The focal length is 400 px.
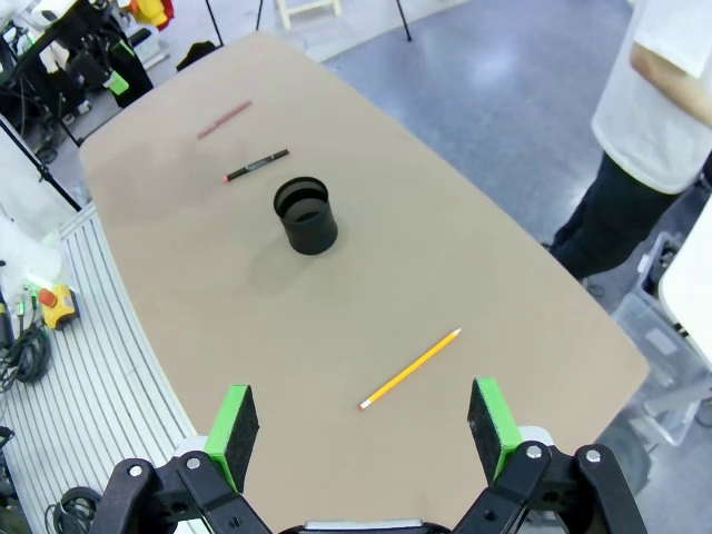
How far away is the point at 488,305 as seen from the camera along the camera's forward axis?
0.578 meters

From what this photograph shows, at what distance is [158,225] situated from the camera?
70.4cm

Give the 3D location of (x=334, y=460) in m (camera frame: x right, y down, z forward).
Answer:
(-0.031, 0.247, 0.509)

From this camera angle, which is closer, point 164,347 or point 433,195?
point 164,347

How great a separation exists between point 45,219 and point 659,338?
2.372 metres

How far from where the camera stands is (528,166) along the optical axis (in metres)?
1.806

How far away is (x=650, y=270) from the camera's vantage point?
135.3cm

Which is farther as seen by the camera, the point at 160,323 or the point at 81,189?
the point at 81,189

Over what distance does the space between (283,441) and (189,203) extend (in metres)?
0.469

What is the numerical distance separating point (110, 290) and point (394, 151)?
701 mm

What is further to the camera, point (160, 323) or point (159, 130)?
point (159, 130)

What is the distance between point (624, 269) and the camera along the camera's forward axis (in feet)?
4.975

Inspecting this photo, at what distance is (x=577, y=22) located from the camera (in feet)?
7.735

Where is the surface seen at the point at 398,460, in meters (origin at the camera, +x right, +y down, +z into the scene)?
(0.056, 0.244, 0.500)

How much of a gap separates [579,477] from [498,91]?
2.377 m

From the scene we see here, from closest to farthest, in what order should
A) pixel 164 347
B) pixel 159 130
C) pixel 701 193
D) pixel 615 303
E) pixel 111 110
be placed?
1. pixel 164 347
2. pixel 159 130
3. pixel 615 303
4. pixel 701 193
5. pixel 111 110

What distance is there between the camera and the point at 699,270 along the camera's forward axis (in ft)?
1.819

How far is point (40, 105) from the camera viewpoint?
7.894 feet

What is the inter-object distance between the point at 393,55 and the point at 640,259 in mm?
1827

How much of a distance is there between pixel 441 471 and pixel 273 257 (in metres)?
0.414

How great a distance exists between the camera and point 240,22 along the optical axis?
2.540 metres

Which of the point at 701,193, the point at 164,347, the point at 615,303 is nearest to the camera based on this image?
the point at 164,347

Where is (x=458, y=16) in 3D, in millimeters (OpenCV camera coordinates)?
(731, -1876, 2408)
